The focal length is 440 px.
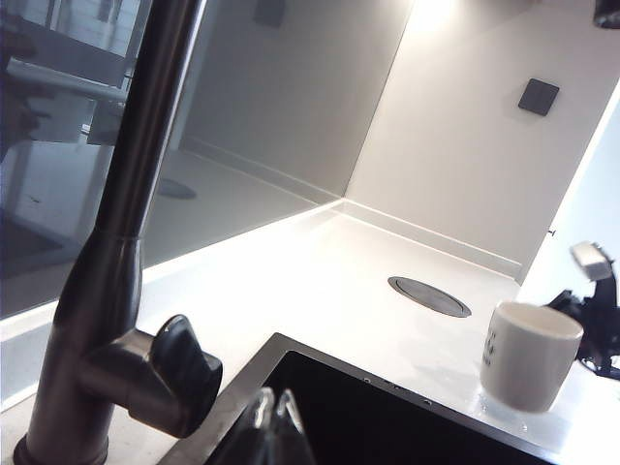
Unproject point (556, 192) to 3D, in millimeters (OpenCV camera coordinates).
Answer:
(719, -125, 1334)

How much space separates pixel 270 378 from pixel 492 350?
0.24 m

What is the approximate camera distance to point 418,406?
442 millimetres

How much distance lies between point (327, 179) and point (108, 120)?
852 millimetres

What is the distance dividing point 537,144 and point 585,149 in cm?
13.2

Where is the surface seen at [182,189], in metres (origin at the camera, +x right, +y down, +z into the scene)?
(-0.148, -0.048, 0.479)

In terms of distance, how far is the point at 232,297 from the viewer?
1.885 feet

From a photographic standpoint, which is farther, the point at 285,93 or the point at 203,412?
the point at 285,93

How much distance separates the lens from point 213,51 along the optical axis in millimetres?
445

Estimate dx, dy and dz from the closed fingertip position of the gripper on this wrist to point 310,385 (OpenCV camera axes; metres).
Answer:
(0.001, 0.120, 0.364)

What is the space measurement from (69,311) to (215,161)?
332 mm

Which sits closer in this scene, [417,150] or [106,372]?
[106,372]

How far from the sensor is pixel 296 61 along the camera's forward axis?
0.67m

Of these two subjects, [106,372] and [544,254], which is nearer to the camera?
[106,372]

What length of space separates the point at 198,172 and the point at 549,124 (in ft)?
3.87

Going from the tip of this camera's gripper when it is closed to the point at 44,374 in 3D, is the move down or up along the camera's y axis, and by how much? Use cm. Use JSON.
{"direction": "down", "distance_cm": 3.8}

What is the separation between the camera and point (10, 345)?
28.6cm

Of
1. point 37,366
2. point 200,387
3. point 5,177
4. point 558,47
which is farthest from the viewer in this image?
point 558,47

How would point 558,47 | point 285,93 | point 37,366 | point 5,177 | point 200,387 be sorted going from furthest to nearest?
point 558,47, point 285,93, point 37,366, point 5,177, point 200,387

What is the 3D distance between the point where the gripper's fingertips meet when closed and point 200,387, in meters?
0.13

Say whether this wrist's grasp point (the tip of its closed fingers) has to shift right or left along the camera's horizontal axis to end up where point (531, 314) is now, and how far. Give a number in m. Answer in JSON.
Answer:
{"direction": "right", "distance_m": 0.245}

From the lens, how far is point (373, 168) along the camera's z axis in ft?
4.78

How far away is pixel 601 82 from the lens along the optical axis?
1.26 m

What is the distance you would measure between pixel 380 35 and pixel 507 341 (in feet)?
3.00

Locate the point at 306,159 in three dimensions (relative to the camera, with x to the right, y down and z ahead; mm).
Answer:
(-24, -152, 900)

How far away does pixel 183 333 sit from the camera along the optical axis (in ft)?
0.58

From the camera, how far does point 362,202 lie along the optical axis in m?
1.48
